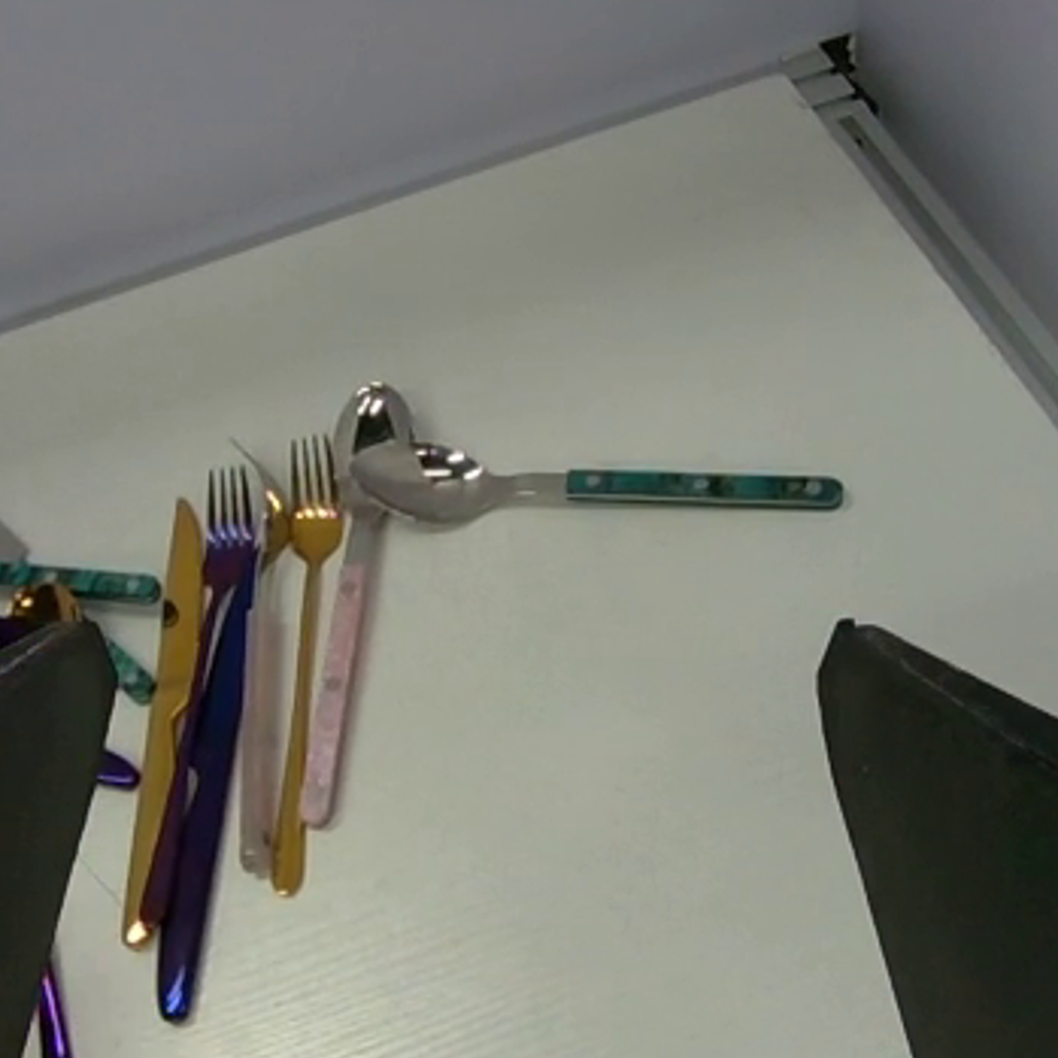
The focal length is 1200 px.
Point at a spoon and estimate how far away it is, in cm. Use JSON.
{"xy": [428, 480], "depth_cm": 52.9}
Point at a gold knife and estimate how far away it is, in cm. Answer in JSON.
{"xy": [186, 541], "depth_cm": 55.7}
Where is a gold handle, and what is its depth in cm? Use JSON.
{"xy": [289, 850], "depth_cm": 44.9}
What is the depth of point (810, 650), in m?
0.45
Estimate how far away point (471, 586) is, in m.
0.51
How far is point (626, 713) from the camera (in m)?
0.45
